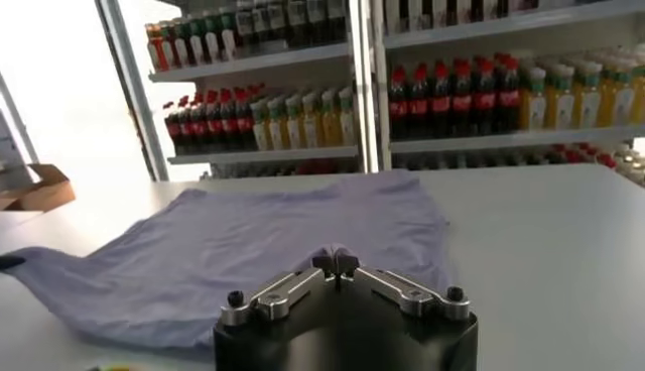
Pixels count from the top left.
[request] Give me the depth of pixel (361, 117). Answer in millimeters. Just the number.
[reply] 1072
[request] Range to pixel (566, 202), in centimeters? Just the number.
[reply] 51.0
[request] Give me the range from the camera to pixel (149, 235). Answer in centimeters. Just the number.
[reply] 59.2
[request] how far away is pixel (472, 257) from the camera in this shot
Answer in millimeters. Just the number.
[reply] 417
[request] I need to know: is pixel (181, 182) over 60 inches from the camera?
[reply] No
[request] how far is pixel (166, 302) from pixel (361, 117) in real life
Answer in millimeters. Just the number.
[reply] 824
